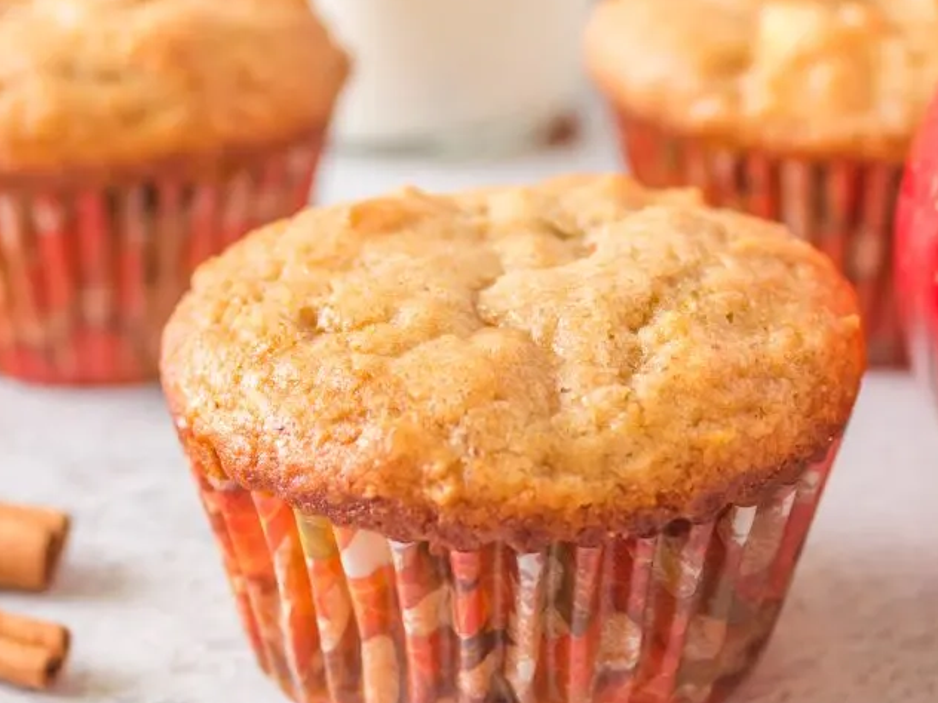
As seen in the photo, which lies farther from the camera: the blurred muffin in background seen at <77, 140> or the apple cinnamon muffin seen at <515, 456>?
The blurred muffin in background
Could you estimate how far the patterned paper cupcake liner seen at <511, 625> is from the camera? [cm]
Roughly 28.7 cm
